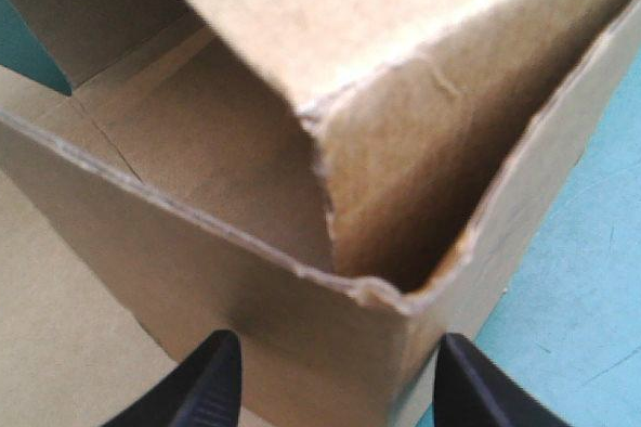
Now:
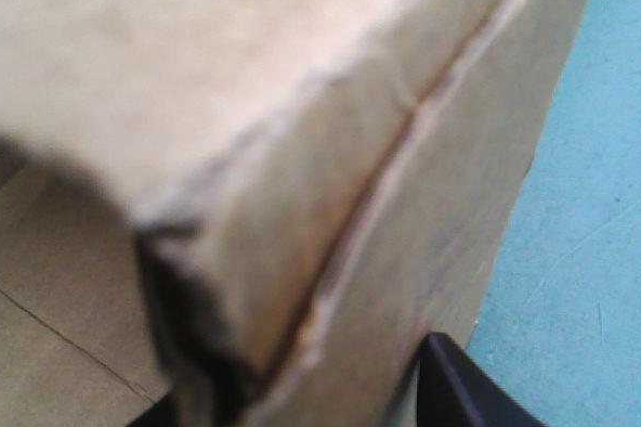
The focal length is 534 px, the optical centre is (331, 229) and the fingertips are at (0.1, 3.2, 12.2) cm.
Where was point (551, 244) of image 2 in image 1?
[584, 173]
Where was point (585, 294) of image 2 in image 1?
[603, 216]
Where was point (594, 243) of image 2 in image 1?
[622, 178]
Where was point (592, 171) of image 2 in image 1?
[637, 119]
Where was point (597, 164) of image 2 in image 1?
out of view
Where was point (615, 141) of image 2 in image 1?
out of view
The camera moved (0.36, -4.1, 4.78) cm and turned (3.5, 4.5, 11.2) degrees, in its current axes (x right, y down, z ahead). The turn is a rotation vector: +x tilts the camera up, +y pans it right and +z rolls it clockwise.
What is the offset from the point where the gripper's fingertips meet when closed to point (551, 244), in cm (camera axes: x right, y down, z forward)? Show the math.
Same point in image 1: (584, 173)
Lens distortion: small
With the camera's turn undone = (584, 173) rotated by (-3.5, -4.5, -11.2) degrees = (521, 165)
Disparity in y = 165 - 244 = -79 px
Pixels from centre = 165 - 229 = -64 px
Depth = (focal length * move down - pixels from centre * move ahead) / disparity = (534 * (-4.1) - (-64) * 4.78) / (-79) = (-2189.4 - (-305.92)) / (-79) = -1883.48 / (-79) = 23.8 cm
Right of the camera = (x - centre x) * depth / focal length = (551 - 331) * 23.8 / 534 = 9.8 cm
Down from the camera = (y - centre y) * depth / focal length = (244 - 229) * 23.8 / 534 = 0.7 cm
Offset = (right, down, depth) - fingertips = (9.8, 0.7, 23.8) - (0.1, 3.2, 12.2) = (9.7, -2.5, 11.6) cm
Is that point where the fingertips would close? no
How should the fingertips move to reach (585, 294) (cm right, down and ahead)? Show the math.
Same point in image 1: (603, 216)
Lens distortion: small
With the camera's turn undone = (603, 216) rotated by (-3.5, -4.5, -11.2) degrees = (548, 202)
Disparity in y = 202 - 294 = -92 px
Pixels from centre = 202 - 229 = -27 px
Depth = (focal length * move down - pixels from centre * move ahead) / disparity = (534 * (-4.1) - (-27) * 4.78) / (-92) = (-2189.4 - (-129.06)) / (-92) = -2060.34 / (-92) = 22.4 cm
Right of the camera: about 10.5 cm
Down from the camera: about 2.7 cm
Offset = (right, down, depth) - fingertips = (10.5, 2.7, 22.4) - (0.1, 3.2, 12.2) = (10.4, -0.5, 10.2) cm
Is that point where the fingertips would close? no
